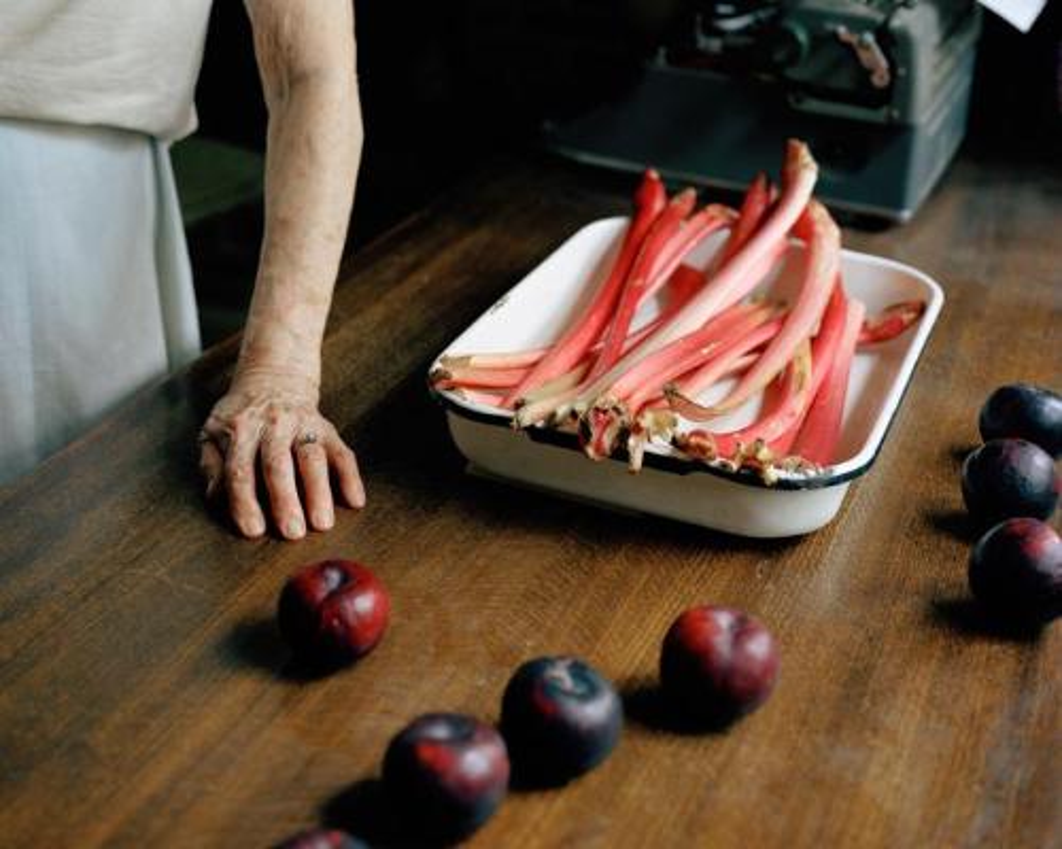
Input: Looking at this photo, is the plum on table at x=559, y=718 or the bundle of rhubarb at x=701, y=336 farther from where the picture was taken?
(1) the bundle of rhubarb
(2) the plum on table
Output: 1
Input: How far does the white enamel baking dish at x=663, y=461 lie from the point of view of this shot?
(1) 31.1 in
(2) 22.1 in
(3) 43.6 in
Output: 3
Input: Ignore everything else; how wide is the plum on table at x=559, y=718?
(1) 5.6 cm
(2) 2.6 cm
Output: 1
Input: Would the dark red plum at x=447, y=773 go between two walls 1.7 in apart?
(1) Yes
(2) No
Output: 2
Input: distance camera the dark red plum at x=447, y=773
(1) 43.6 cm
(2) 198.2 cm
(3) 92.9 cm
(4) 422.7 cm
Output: 3
